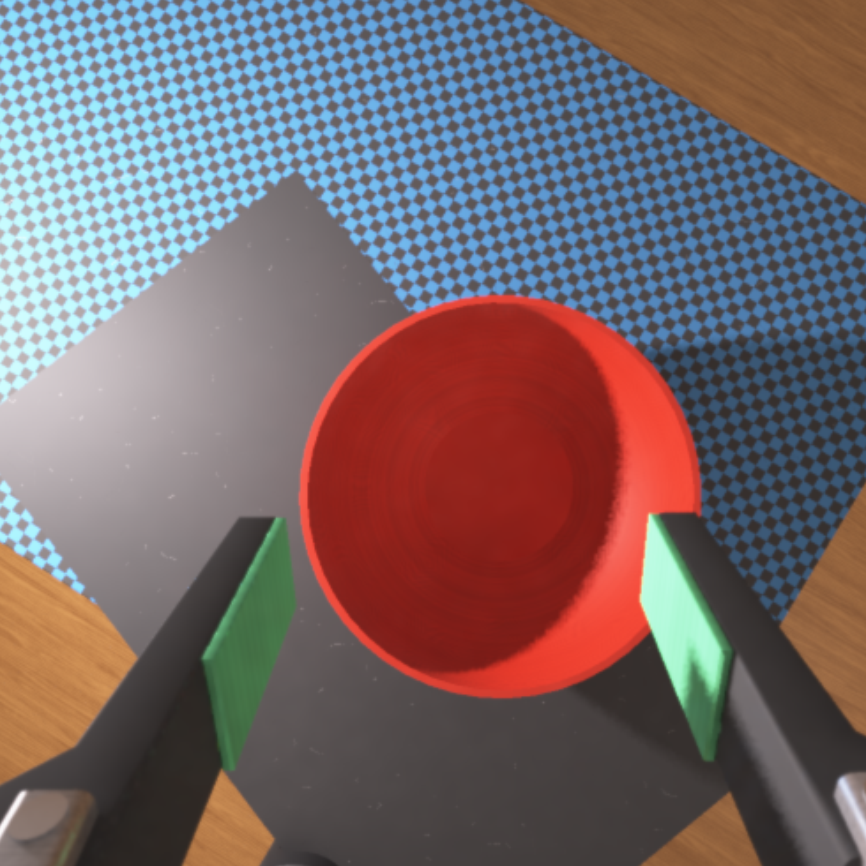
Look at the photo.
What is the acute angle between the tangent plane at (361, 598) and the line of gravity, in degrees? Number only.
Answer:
11
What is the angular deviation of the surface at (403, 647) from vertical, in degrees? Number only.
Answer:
6
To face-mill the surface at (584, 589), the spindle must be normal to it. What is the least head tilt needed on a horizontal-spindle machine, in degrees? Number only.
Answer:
38
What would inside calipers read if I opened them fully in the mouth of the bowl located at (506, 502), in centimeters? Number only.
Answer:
24
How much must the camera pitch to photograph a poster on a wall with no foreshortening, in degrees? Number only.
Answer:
84
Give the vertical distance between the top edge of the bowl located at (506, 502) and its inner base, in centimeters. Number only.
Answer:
11
